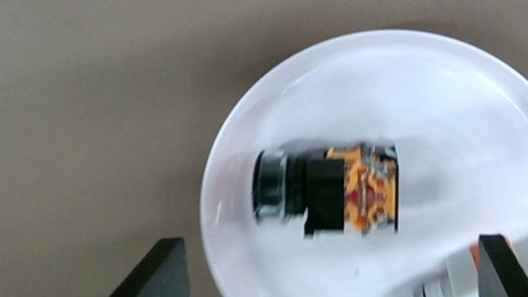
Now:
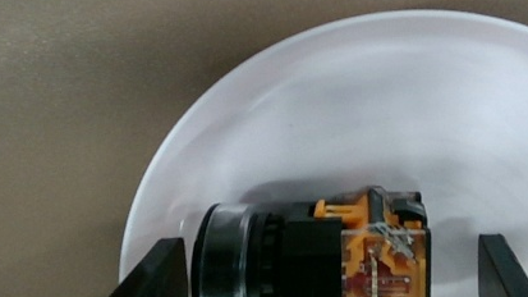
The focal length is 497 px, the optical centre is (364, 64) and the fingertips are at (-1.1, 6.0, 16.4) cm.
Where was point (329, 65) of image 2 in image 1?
[336, 63]
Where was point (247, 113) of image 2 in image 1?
[281, 94]
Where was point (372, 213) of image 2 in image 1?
[363, 155]
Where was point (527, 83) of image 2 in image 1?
[464, 77]
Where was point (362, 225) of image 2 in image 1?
[357, 162]
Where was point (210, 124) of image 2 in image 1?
[259, 101]
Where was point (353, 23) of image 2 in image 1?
[352, 37]
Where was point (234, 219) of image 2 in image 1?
[276, 159]
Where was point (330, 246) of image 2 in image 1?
[337, 174]
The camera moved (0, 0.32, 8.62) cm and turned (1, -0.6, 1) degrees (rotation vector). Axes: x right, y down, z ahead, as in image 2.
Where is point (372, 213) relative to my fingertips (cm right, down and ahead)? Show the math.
Match in image 1: (363, 155)
Lens distortion: small
With the camera's turn undone = (363, 155) rotated by (-1, 0.6, -1) degrees = (370, 164)
Disparity in y = 164 − 213 = -49 px
Pixels from centre = 164 − 64 = 100 px
Depth = (focal length × move down − pixels from centre × move ahead) ÷ disparity = (497 × 0.32 − 100 × 8.62) ÷ (-49) = (159.04 − 862) ÷ (-49) = -702.96 ÷ (-49) = 14.3 cm
Right of the camera = (x − centre x) × depth ÷ focal length = (372 − 364) × 14.3 ÷ 497 = 0.2 cm
Down from the camera = (y − centre y) × depth ÷ focal length = (213 − 64) × 14.3 ÷ 497 = 4.3 cm
Offset = (right, down, depth) − fingertips = (0.2, 4.3, 14.3) − (-1.1, 6.0, 16.4) = (1.3, -1.7, -2.1) cm
Between the fingers? no
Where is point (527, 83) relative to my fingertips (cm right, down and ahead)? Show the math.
Match in image 1: (464, 77)
Lens distortion: small
With the camera's turn undone = (464, 77) rotated by (-1, 0.6, -1) degrees = (470, 84)
Disparity in x = 470 − 527 = -57 px
Pixels from centre = 470 − 364 = 106 px
Depth = (focal length × move right − pixels from centre × move ahead) ÷ disparity = (497 × 0 − 106 × 8.62) ÷ (-57) = (0 − 913.72) ÷ (-57) = -913.72 ÷ (-57) = 16.0 cm
Right of the camera = (x − centre x) × depth ÷ focal length = (527 − 364) × 16.0 ÷ 497 = 5.2 cm
Down from the camera = (y − centre y) × depth ÷ focal length = (83 − 64) × 16.0 ÷ 497 = 0.6 cm
Offset = (right, down, depth) − fingertips = (5.2, 0.6, 16.0) − (-1.1, 6.0, 16.4) = (6.3, -5.4, -0.4) cm
Between the fingers? no
